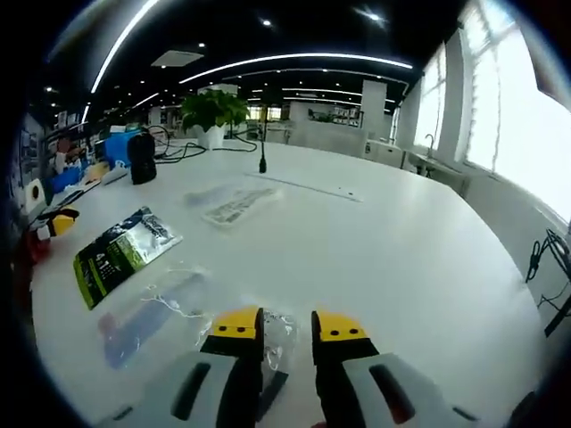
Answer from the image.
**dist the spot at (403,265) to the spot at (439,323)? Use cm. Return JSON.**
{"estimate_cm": 9.3}

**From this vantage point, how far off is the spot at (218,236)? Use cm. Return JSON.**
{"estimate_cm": 22.9}

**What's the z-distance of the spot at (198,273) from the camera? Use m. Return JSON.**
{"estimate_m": 0.171}

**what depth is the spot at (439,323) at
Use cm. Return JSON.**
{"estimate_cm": 13.0}

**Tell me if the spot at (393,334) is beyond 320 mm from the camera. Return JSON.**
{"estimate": false}

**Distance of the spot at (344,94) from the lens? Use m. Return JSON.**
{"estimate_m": 4.525}

